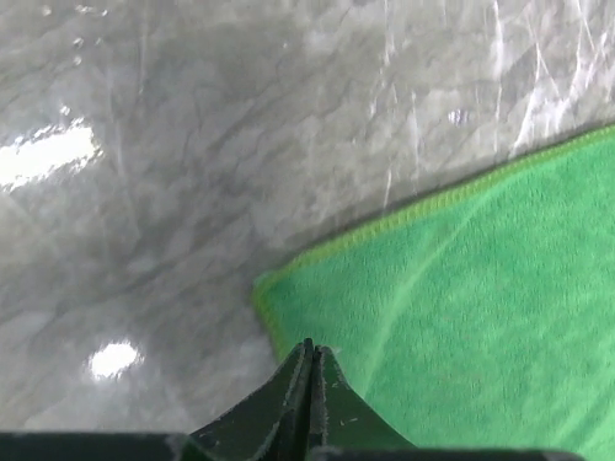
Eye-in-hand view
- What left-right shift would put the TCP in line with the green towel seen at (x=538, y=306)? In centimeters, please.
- Right: 10.0 cm
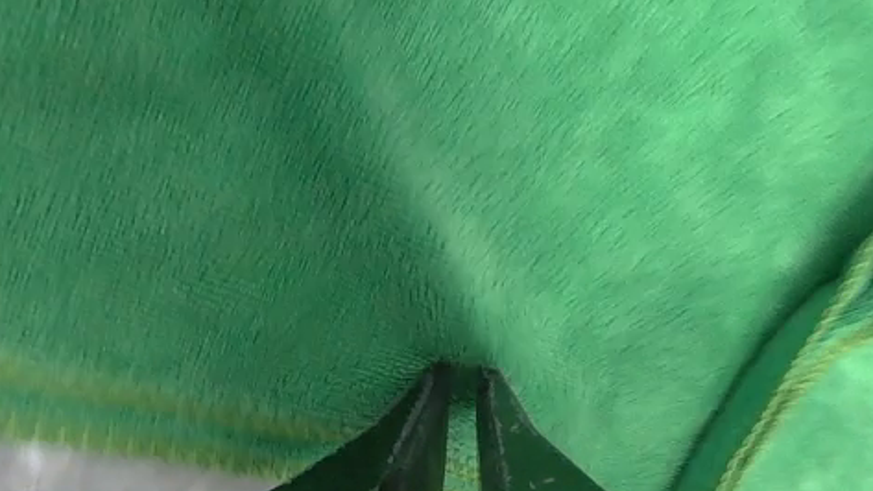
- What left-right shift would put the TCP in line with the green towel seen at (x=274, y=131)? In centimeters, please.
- Left: 2.8 cm
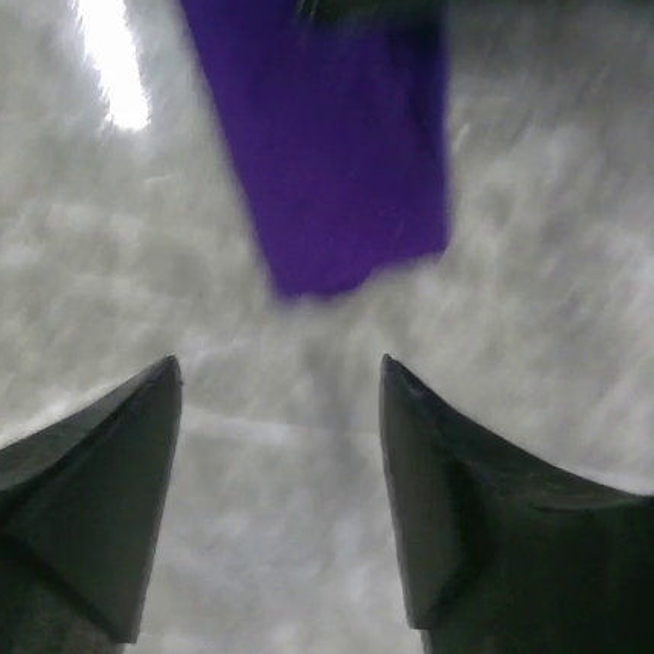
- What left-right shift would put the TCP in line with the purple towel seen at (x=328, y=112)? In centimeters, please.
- Right: 1.6 cm
